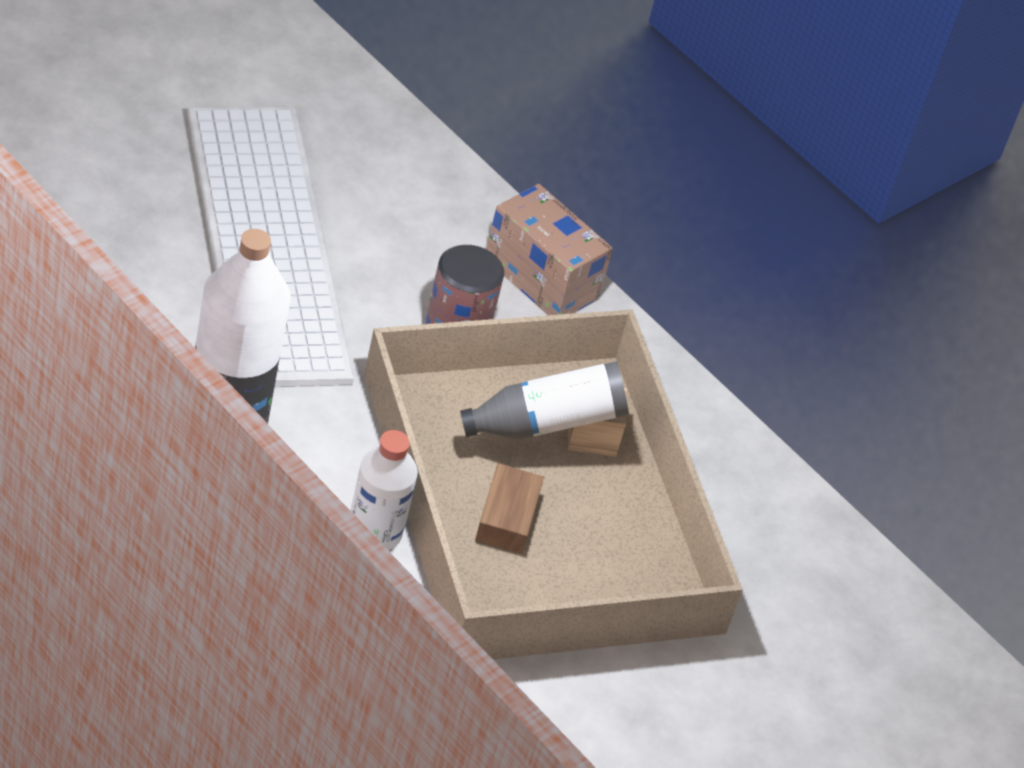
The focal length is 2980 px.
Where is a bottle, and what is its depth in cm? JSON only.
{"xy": [550, 404], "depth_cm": 316.9}
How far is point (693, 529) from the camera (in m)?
3.175
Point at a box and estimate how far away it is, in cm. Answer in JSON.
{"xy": [548, 252], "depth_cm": 334.5}
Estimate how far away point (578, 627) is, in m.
3.046
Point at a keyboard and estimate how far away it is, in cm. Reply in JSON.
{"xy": [281, 202], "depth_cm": 342.0}
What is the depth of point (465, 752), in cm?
241.0
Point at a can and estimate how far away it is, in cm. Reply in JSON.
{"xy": [465, 285], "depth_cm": 325.0}
